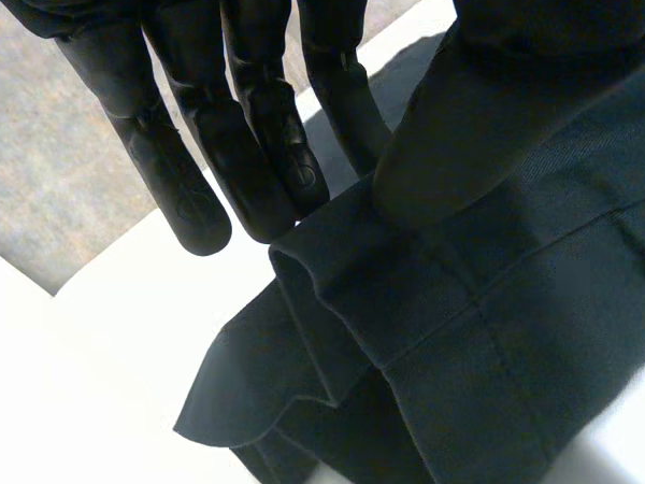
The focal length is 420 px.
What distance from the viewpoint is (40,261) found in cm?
68.6

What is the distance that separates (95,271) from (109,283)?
88 mm

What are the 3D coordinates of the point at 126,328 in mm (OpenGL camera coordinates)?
(-215, -95, -457)

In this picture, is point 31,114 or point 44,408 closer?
point 44,408

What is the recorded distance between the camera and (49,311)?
62.7 centimetres

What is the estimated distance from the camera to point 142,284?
0.522 metres

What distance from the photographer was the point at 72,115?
2.083 feet

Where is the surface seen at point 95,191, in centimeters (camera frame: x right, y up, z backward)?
(-37.2, 8.2, -68.2)

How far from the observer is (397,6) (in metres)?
0.764

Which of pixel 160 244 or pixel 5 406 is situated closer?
pixel 5 406

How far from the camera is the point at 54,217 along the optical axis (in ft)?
2.204

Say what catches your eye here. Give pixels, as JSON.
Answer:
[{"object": "hem", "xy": [337, 266]}]

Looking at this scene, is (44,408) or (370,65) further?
(370,65)

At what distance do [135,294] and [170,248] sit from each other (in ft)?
0.256

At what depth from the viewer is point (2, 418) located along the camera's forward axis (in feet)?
1.401

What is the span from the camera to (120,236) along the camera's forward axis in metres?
0.720

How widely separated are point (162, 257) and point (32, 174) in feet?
0.927

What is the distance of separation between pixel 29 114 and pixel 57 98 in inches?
1.83
